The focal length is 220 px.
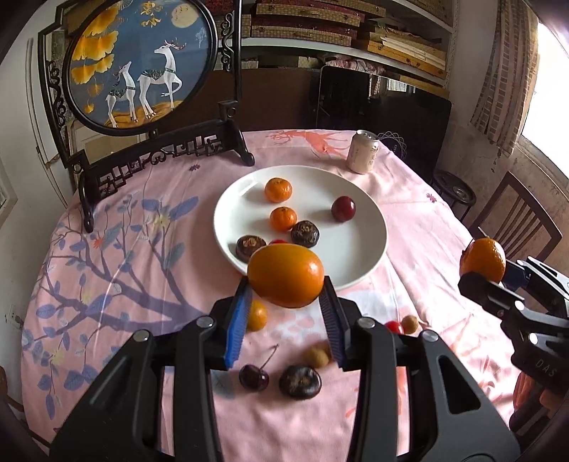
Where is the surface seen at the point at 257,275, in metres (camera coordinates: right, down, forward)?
(-0.013, 0.024, 0.104)

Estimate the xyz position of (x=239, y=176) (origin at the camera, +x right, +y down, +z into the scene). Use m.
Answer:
(-0.090, -0.098, 0.423)

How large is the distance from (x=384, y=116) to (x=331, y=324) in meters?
1.28

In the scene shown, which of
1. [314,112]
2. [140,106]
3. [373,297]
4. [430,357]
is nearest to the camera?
[430,357]

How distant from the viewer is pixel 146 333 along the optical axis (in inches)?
2.56

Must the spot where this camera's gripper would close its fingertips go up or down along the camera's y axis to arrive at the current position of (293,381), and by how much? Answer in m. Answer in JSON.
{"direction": "down", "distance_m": 0.113}

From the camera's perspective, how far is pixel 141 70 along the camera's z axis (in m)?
0.25

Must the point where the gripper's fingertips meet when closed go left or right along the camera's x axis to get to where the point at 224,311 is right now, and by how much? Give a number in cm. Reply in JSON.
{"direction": "left", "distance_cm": 2.6}

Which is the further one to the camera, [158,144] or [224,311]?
[158,144]

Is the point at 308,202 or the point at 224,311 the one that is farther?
the point at 308,202

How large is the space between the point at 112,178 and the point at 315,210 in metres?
0.42

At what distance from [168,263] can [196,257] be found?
0.04 meters

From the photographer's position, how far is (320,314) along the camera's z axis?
0.792 ft

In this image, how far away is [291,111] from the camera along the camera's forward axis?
1032 mm

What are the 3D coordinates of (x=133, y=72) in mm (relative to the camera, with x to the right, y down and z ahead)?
(-266, -270, 242)

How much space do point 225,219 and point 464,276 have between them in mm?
290

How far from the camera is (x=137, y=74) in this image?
0.25 meters

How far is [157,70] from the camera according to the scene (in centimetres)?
27.0

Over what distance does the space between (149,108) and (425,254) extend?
1.838 feet

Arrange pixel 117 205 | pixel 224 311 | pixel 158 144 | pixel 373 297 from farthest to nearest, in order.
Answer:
1. pixel 158 144
2. pixel 117 205
3. pixel 373 297
4. pixel 224 311

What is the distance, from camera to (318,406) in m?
0.17

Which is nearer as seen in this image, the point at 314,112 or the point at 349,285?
the point at 349,285

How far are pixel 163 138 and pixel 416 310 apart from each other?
53.0cm

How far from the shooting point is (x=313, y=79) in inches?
36.35

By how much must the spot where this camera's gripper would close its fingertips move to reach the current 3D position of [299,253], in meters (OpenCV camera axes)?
(0.007, -0.021, -0.024)

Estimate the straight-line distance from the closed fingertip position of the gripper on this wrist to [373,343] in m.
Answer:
0.07

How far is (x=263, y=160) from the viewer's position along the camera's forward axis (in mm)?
477
